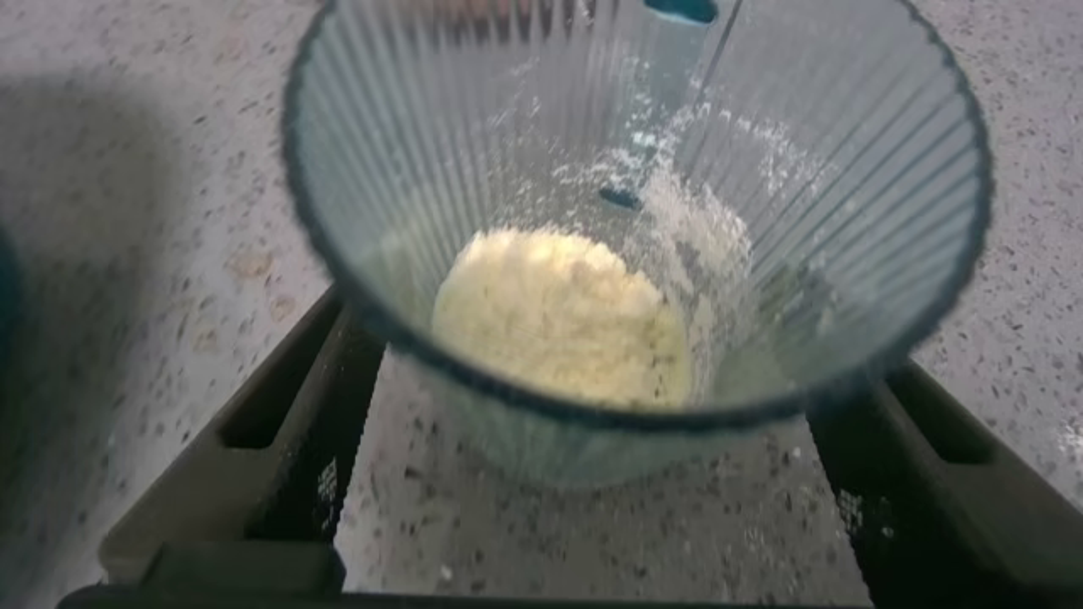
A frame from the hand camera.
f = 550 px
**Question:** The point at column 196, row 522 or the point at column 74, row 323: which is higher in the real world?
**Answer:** point at column 196, row 522

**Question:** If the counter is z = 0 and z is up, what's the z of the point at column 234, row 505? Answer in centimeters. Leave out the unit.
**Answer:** 8.1

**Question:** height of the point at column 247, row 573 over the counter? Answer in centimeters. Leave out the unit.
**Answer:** 8.5

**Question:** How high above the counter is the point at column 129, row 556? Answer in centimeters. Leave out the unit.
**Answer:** 8.4

